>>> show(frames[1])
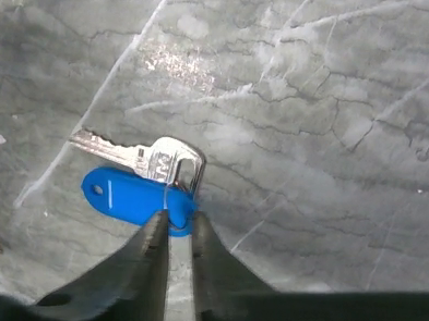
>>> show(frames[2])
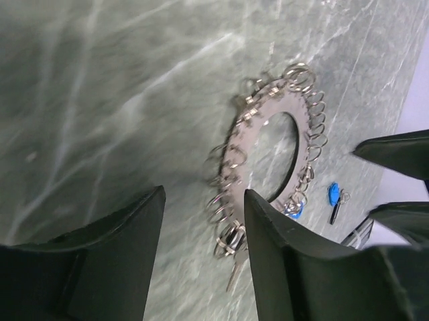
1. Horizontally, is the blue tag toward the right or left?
right
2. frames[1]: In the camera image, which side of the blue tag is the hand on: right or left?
right
